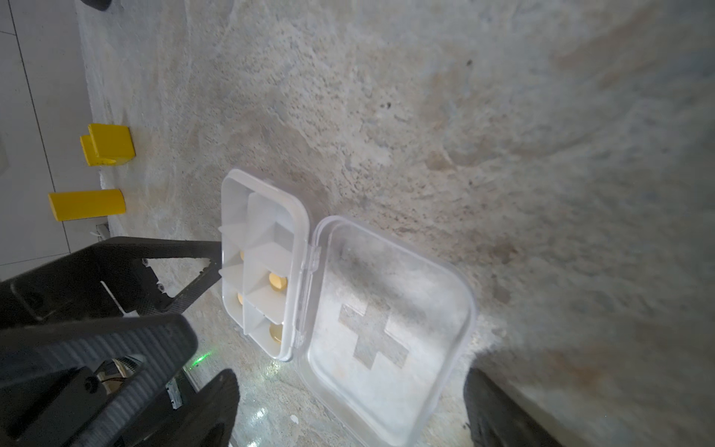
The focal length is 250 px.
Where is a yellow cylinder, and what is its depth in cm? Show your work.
Location: (87, 204)
Endpoints: (86, 191), (88, 218)
Size in pixels = sqrt((88 - 86)^2 + (218 - 191)^2) = 27 px
Real size ≈ 3.1 cm
Distance from the camera = focal length * real size / size in pixels = 250 * 3.1 / 27 = 28.7 cm
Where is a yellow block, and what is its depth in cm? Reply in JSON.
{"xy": [108, 145], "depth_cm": 25.2}
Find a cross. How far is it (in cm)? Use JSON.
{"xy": [374, 337], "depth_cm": 12.2}
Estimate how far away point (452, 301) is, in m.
0.096
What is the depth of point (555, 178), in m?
0.071
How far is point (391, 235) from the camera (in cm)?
10.6
